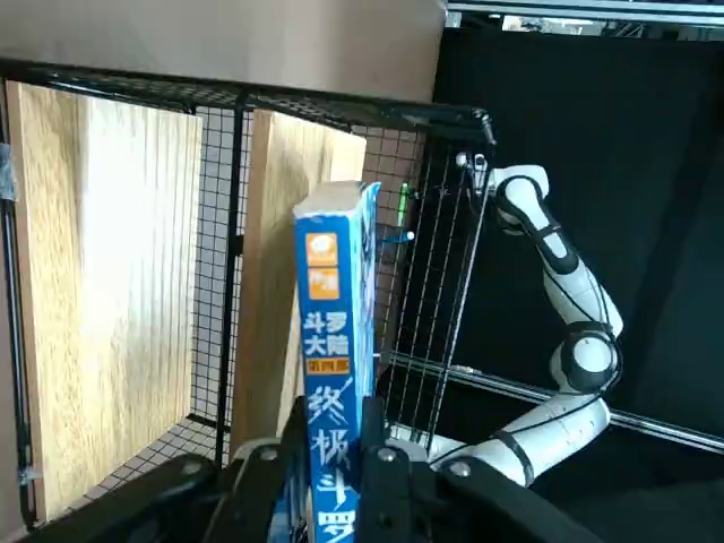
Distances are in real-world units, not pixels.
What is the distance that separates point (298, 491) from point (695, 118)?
1.529m

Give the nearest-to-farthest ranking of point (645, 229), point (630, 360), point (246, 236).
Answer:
point (246, 236) < point (645, 229) < point (630, 360)

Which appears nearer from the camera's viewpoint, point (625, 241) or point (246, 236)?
point (246, 236)

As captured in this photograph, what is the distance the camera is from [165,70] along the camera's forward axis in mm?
334

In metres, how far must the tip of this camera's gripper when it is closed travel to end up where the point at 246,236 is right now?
0.100

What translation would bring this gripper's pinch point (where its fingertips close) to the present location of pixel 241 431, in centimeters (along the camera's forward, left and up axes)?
(7.3, 5.6, -3.0)

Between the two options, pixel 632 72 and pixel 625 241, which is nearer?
pixel 632 72

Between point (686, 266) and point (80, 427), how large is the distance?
156.4 cm

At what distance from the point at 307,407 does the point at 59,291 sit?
0.234 meters

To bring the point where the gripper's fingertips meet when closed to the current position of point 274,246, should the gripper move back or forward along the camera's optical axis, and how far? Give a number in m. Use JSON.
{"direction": "forward", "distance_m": 0.066}

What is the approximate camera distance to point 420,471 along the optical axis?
0.108 metres

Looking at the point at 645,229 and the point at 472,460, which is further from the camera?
the point at 645,229

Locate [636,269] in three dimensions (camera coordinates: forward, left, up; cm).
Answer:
(135.8, -84.9, 2.5)

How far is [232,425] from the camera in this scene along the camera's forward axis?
229 mm

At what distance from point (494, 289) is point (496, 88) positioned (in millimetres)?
625

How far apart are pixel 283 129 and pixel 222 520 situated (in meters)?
0.173

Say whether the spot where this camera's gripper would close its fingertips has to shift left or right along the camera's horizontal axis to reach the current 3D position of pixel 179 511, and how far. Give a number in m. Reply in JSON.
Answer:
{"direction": "left", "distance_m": 0.033}

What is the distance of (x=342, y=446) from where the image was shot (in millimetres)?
125

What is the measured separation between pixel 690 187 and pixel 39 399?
1.559 metres

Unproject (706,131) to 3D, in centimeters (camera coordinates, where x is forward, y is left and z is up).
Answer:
(121.8, -95.8, 40.9)

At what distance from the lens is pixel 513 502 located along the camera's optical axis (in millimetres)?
90

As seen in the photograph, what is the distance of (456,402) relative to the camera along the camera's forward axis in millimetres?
1506

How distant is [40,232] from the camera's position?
0.255 m

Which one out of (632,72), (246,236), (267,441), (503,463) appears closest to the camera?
(267,441)

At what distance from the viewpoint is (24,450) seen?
0.286 metres

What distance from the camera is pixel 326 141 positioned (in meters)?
0.260

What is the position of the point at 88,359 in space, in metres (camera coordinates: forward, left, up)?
(0.305, 0.193, -0.057)
